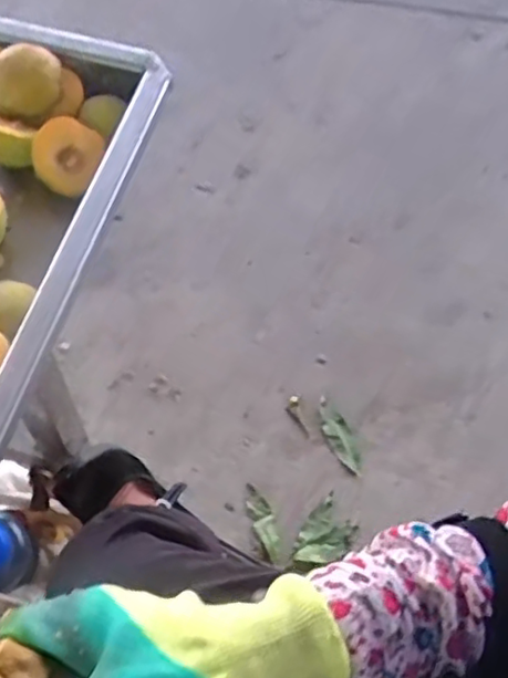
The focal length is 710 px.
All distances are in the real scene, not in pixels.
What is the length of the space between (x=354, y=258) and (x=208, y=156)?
303mm

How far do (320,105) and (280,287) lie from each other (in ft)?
1.372

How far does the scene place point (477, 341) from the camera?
105.1cm

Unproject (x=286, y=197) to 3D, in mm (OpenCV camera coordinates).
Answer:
(49, -220, 1155)

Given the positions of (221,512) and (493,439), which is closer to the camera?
(221,512)

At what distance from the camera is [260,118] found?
3.983ft

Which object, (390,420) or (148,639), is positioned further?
(390,420)

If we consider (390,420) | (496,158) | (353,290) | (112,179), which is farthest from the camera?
(496,158)

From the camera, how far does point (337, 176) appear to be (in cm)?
121.7

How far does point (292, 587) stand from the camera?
0.987ft

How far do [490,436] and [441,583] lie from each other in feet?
2.277

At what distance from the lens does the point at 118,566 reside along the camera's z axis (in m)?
0.398

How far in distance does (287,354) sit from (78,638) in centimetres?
74.2

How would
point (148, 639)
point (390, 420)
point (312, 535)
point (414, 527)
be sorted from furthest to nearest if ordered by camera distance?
1. point (390, 420)
2. point (312, 535)
3. point (414, 527)
4. point (148, 639)

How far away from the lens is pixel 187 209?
1.155m

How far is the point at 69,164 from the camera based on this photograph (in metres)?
0.575

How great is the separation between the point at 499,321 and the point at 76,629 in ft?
3.008

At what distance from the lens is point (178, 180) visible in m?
1.203

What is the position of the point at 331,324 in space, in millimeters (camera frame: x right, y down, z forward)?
(111, -19, 1038)

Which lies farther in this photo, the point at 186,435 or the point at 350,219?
the point at 350,219

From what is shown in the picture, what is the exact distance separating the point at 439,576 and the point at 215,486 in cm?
60.3

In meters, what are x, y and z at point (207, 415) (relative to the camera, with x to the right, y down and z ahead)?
(-0.063, 0.104, 0.951)

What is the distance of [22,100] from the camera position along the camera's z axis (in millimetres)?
592
